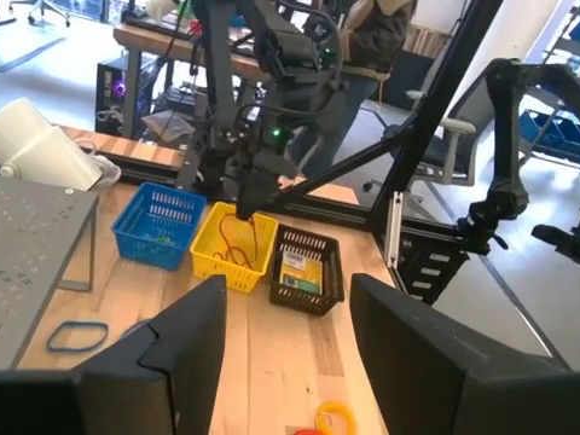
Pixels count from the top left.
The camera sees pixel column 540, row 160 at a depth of 4449 millimeters.
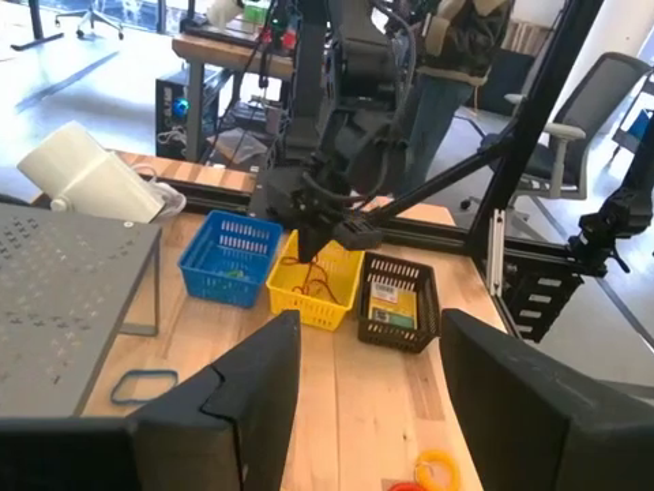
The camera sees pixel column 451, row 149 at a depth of 3628 millimeters.
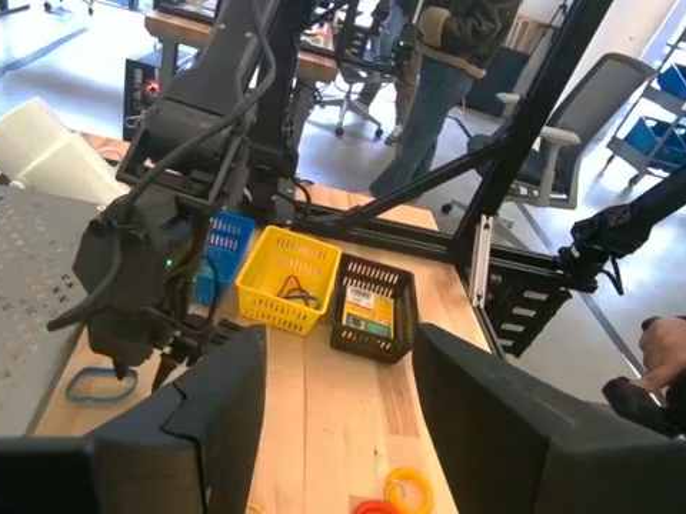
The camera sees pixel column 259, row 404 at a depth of 90 millimeters.
